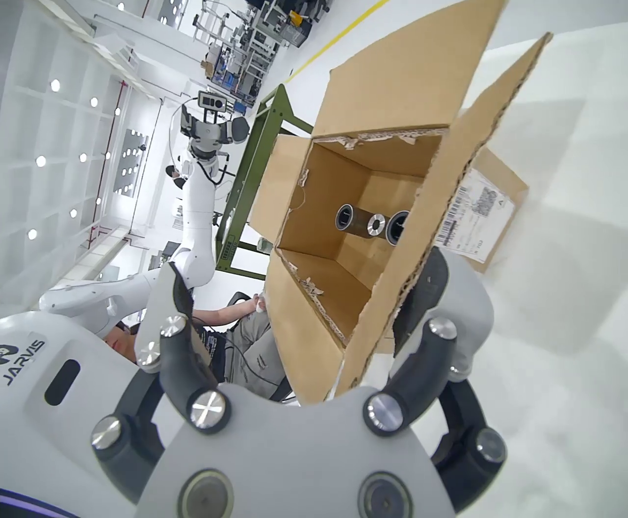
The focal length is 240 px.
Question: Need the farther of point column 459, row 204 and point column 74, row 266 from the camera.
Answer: Point column 74, row 266, by depth.

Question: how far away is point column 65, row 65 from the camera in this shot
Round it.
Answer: Its depth is about 3.88 m.

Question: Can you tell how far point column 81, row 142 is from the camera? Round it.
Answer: That's 4.98 m.

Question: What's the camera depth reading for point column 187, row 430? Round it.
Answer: It's roughly 0.05 m from the lens.

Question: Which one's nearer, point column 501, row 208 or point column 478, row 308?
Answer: I'd say point column 478, row 308.

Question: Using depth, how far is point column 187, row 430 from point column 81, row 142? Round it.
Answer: Around 7.48 m, point to point.

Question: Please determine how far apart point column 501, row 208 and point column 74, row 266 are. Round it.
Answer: I'd say 7.50 m.

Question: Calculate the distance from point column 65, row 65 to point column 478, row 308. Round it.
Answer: Around 6.90 m, point to point.

